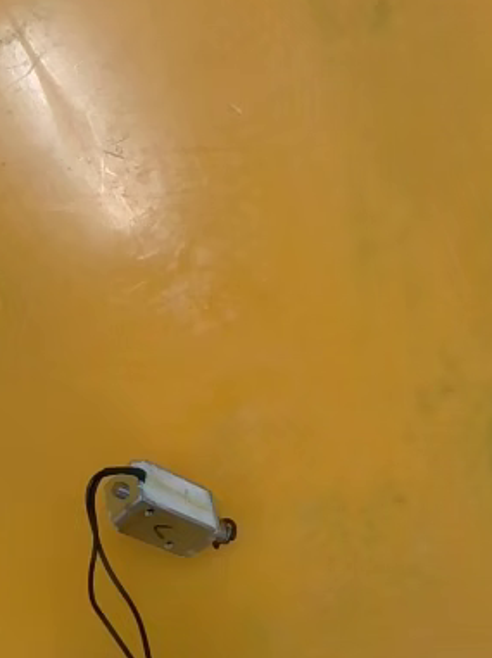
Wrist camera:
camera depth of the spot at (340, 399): 15 centimetres
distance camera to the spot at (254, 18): 16 centimetres
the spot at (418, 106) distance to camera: 16 centimetres
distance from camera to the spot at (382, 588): 15 centimetres
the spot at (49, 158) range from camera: 15 centimetres
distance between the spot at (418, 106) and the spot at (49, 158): 8 centimetres
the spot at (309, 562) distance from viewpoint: 15 centimetres
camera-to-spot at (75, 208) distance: 15 centimetres
